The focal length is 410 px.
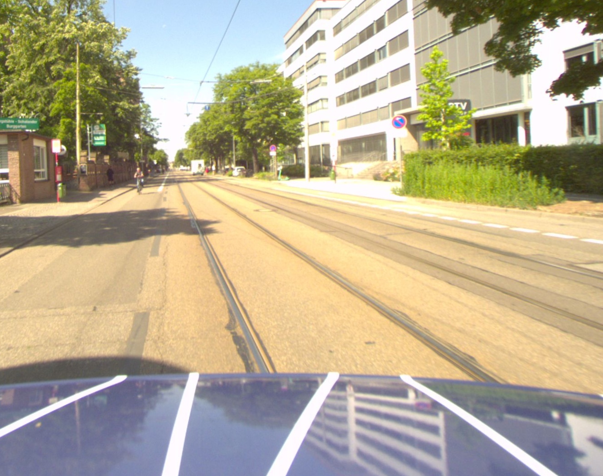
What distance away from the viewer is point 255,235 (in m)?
9.80

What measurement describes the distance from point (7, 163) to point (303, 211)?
13.9 meters

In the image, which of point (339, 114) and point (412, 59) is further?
point (339, 114)

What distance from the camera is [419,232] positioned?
10341 millimetres

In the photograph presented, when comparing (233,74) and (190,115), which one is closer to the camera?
(190,115)

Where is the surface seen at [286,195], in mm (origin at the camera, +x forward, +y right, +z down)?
(21123, -926, -2104)

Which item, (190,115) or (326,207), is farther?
(190,115)

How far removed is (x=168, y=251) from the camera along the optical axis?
26.4ft

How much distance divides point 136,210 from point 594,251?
523 inches

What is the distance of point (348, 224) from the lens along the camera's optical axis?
1139cm

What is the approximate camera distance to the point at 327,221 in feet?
39.8

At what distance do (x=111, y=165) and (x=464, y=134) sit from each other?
2885 cm

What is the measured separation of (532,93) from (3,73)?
165 feet

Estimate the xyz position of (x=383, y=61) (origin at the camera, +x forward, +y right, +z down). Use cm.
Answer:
(4363, 808, -1816)

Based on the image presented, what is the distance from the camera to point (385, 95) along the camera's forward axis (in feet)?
145

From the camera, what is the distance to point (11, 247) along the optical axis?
8.09 metres

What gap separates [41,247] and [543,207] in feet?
42.9

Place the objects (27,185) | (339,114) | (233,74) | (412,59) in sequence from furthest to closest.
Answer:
(339,114), (233,74), (412,59), (27,185)

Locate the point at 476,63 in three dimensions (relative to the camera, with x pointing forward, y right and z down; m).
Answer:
(31.30, 11.77, -12.34)

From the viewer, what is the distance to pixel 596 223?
11281 mm

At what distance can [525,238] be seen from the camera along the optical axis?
9.61m

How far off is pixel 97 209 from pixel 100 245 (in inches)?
359

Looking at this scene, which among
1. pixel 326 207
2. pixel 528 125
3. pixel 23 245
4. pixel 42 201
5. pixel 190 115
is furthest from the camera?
pixel 528 125
